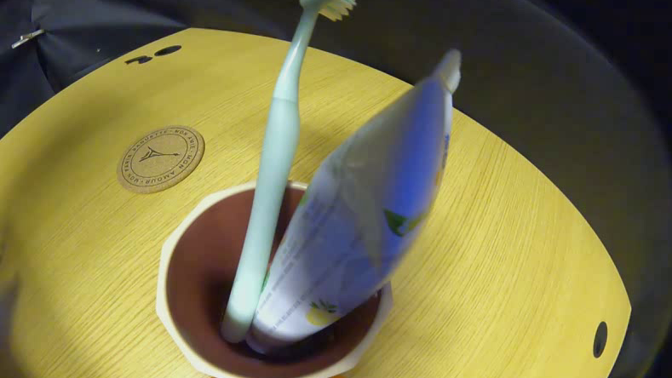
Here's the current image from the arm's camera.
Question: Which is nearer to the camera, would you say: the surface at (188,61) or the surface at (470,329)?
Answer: The surface at (470,329).

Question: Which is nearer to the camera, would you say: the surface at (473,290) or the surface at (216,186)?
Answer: The surface at (473,290).

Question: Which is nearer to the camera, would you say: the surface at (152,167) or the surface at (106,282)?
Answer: The surface at (106,282).

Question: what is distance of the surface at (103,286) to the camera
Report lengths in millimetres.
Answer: 137 mm.

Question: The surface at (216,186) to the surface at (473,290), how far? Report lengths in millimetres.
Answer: 224 mm.

